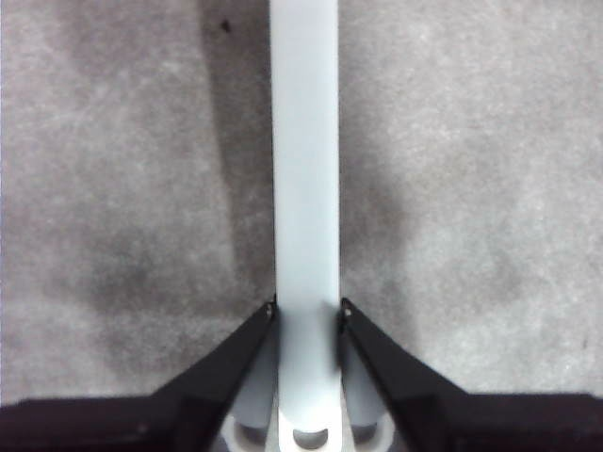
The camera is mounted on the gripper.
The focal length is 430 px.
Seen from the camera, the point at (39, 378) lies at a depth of 5 inches.
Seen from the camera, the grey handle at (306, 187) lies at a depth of 4 inches.
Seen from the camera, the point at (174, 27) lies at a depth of 5 inches.
